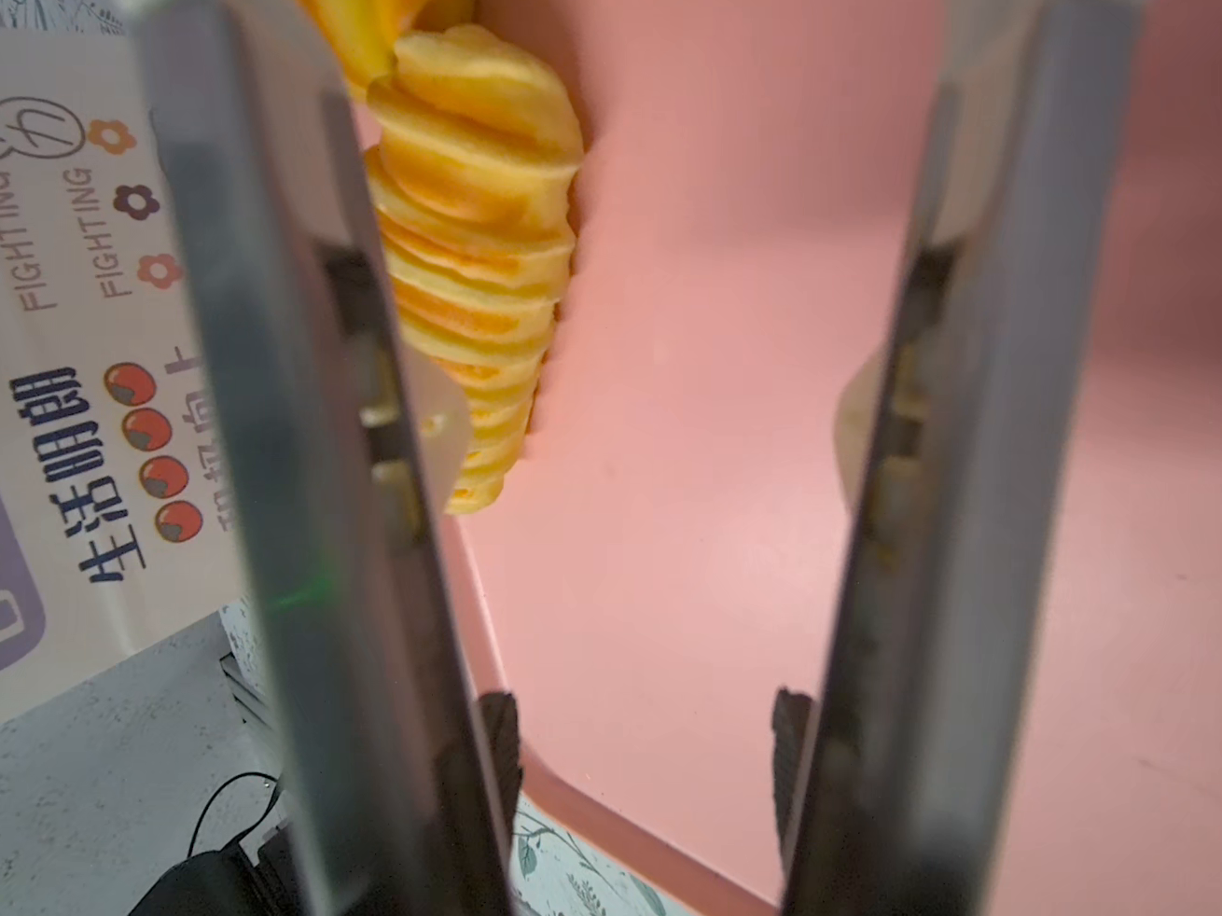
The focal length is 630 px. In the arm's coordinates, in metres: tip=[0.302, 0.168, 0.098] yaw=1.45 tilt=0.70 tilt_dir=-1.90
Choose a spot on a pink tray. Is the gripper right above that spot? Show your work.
Pink tray: pixel (777, 312)
Spot straight below the gripper: (847, 503)
Offset right in the image ~ -0.021 m
Offset up in the image ~ 0.042 m
Image right, in the arm's axes = (cos(yaw), sin(yaw)) = (cos(1.45), sin(1.45)) = (0.121, 0.993)
Image up, in the arm's axes = (-sin(yaw), cos(yaw)) = (-0.993, 0.121)
Move = offset right * image right + offset up * image up = -0.021 * (0.121, 0.993) + 0.042 * (-0.993, 0.121) = (-0.044, -0.016) m
Target = tip + move = (0.302, 0.168) + (-0.044, -0.016) = (0.258, 0.152) m
Distance to move = sqrt((-0.044)**2 + (-0.016)**2) = 0.047 m
Lined up (within 0.02 m)? 0.047 >= 0.02, so no
